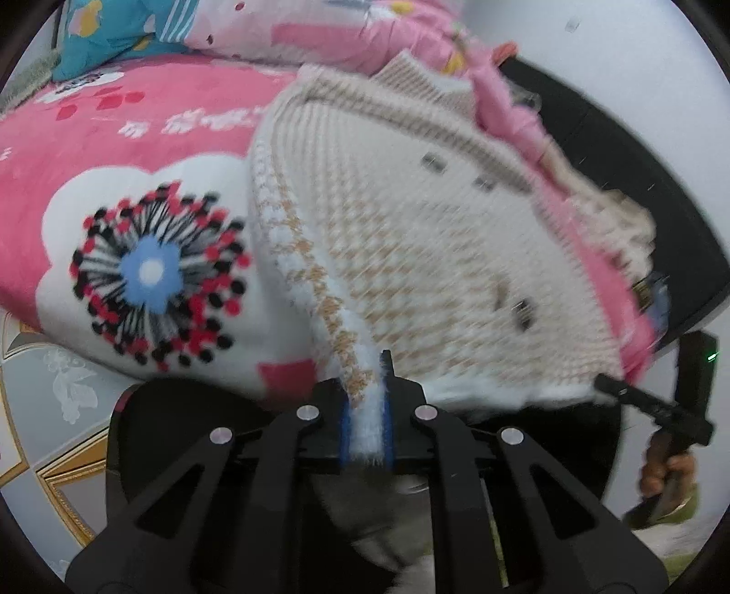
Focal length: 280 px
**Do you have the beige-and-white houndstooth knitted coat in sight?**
yes

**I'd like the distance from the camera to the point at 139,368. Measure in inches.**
5.5 inches

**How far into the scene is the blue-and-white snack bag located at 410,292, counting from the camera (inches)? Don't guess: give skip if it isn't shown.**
skip

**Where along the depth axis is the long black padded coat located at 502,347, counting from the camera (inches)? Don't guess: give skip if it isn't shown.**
skip

